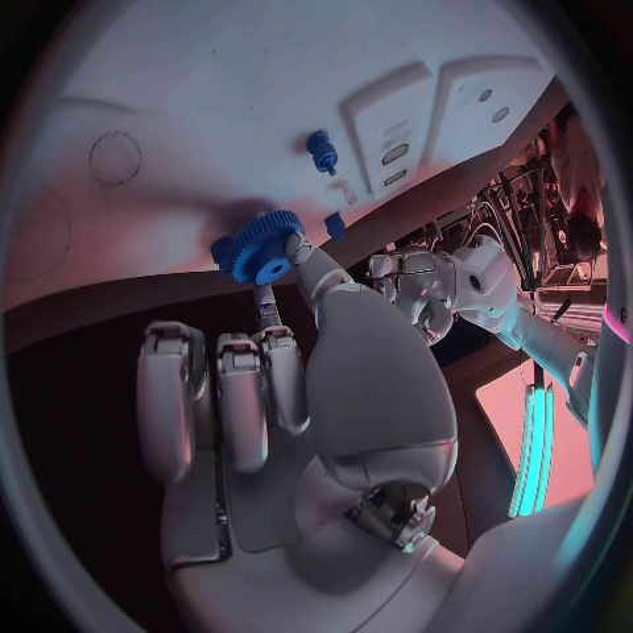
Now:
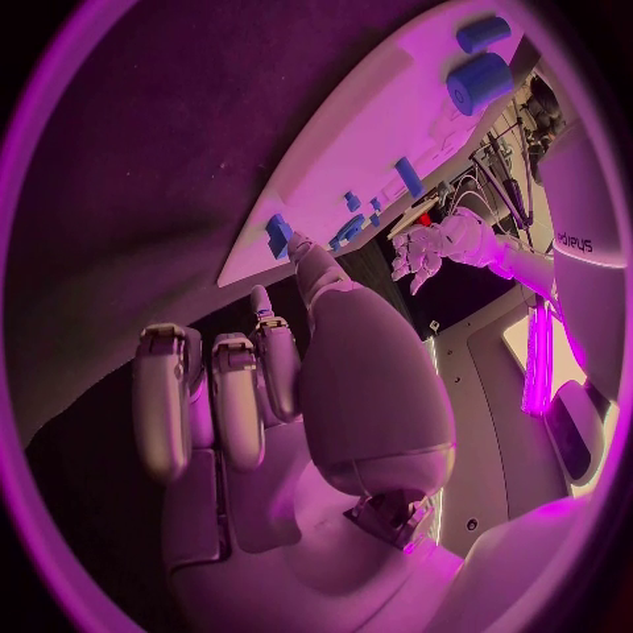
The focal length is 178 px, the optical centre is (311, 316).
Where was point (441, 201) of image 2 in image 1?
[428, 247]
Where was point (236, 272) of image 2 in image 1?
out of view
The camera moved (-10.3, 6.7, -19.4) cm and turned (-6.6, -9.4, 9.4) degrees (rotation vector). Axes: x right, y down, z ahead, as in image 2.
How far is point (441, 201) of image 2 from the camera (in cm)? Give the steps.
In image 1: (428, 247)
Lens distortion: too large to triangulate
Depth by eye ≈ 116.2 cm
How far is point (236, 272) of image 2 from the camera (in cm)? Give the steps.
In image 1: out of view, so can't triangulate
Depth by eye ≈ 18.4 cm
